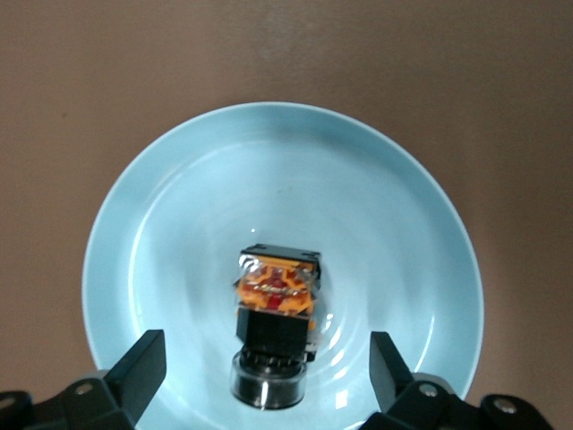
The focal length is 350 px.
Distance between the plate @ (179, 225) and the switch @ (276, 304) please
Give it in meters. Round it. 0.07 m
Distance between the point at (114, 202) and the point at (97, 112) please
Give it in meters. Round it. 0.06 m
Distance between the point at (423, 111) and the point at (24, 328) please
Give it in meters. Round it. 0.25 m
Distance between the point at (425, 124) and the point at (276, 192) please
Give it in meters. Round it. 0.08 m
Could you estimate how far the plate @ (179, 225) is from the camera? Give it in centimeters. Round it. 17 cm
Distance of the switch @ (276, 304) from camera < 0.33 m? yes
